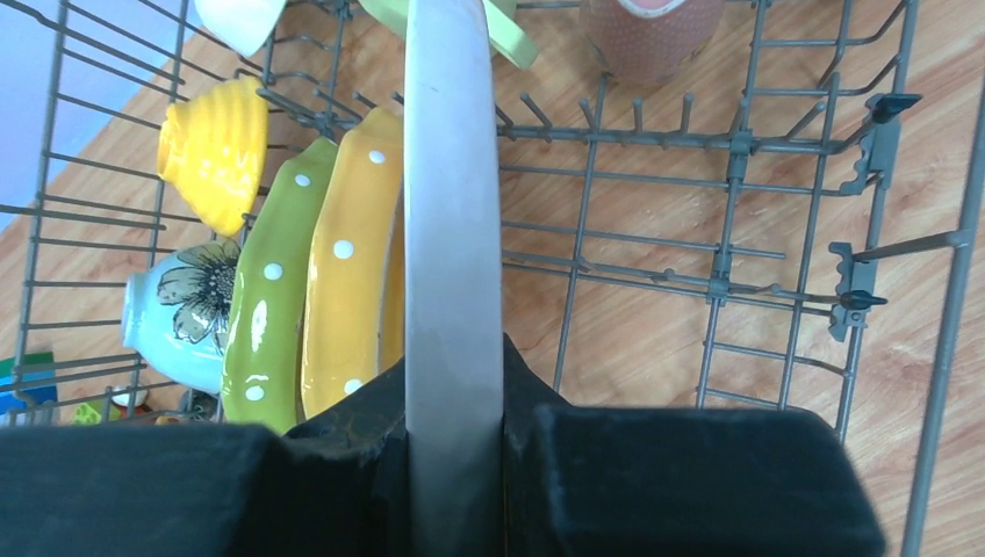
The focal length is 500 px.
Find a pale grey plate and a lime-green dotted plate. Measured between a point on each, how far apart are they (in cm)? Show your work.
Pale grey plate: pixel (453, 232), depth: about 8.2 cm
Lime-green dotted plate: pixel (261, 313), depth: about 20.5 cm
Difference across the image: about 9.0 cm
Depth difference = 20.5 - 8.2 = 12.3 cm
Distance = sqrt(difference across the image^2 + depth difference^2) = sqrt(9.0^2 + 12.3^2) = 15.2 cm
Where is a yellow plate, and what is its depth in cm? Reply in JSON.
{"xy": [349, 290], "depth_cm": 18.4}
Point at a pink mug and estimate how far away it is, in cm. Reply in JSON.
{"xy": [651, 35], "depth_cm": 23.2}
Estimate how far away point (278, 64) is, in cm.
44.6
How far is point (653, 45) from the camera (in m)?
0.242
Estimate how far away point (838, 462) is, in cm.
3.3
